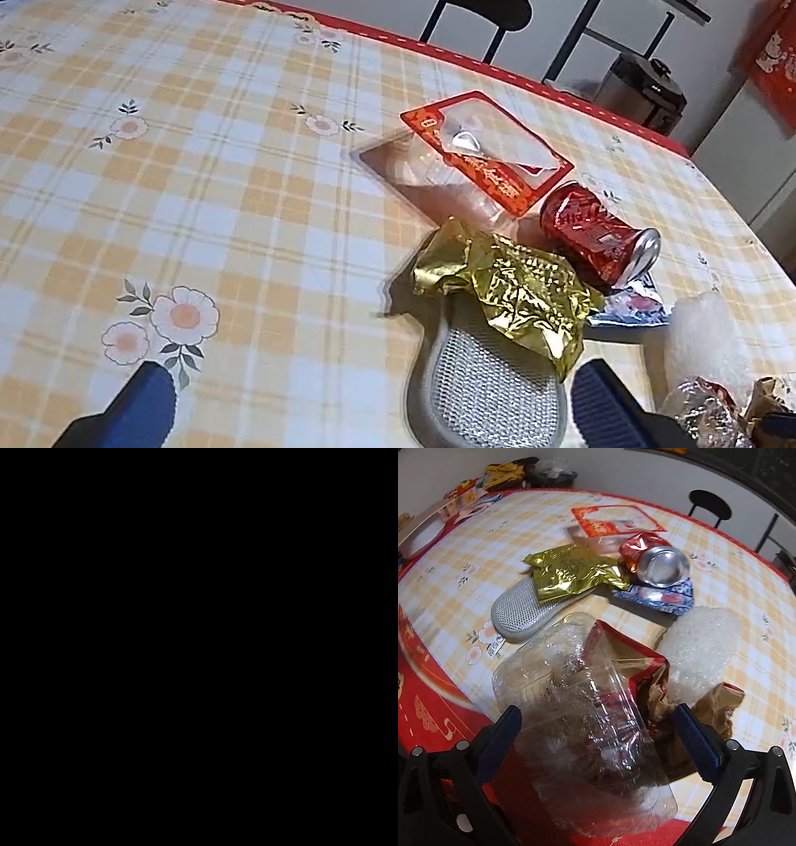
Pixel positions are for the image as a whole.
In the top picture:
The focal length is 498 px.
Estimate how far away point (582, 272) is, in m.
0.379
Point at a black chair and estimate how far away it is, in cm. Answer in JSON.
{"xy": [479, 3], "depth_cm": 105.5}
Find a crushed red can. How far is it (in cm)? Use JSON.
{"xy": [597, 232], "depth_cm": 38.8}
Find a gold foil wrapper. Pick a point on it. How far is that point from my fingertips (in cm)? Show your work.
Where the fingertips would meet: at (374, 358), depth ≈ 13.1 cm
Gold foil wrapper: at (503, 293), depth ≈ 30.3 cm
Forward = object depth - fingertip depth = 30.3 - 13.1 = 17.2 cm
Right of the fingertips ≈ 8.0 cm
Down from the fingertips ≈ 0.5 cm
Distance = sqrt(forward^2 + right^2 + down^2) = sqrt(17.2^2 + 8.0^2 + 0.5^2) = 19.0 cm
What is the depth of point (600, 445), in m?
0.094
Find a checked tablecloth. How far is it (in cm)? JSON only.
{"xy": [52, 162], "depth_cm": 30.5}
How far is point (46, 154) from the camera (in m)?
0.307
